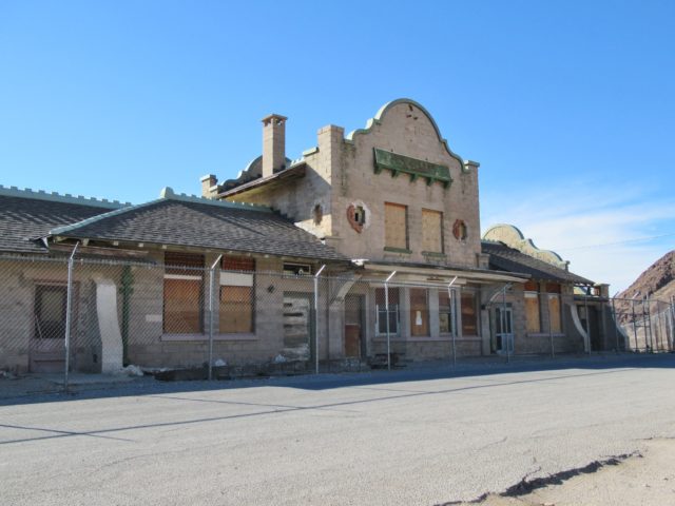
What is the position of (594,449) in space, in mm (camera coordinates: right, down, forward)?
(2703, 2071, 6789)

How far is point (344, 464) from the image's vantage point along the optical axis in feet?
19.3

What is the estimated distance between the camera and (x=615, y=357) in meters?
24.8

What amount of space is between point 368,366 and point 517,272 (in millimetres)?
10765

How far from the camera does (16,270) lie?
15188 millimetres

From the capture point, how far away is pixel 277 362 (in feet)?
55.8

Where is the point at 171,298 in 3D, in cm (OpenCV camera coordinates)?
(-455, 126, 1766)

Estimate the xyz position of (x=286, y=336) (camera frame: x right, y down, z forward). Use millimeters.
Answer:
(-1586, 2600, 20000)

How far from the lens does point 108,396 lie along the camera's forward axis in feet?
35.9

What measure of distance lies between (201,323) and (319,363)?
3.60 metres

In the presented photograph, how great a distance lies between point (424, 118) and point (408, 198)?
337 cm

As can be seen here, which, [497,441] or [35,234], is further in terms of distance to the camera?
[35,234]

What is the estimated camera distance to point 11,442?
6.84 m

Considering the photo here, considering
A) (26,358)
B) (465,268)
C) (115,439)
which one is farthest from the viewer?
(465,268)

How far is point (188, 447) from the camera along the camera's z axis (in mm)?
6586

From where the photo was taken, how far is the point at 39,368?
1538 centimetres

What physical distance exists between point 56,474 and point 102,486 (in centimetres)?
63

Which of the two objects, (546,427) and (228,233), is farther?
(228,233)

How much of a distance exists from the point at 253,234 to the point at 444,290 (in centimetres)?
851

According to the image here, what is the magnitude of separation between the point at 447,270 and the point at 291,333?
6.14 meters

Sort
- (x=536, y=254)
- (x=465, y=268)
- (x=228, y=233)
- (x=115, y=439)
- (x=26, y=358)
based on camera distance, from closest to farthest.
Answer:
1. (x=115, y=439)
2. (x=26, y=358)
3. (x=228, y=233)
4. (x=465, y=268)
5. (x=536, y=254)

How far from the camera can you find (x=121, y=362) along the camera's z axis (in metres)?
15.4

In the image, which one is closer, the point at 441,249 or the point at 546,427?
the point at 546,427
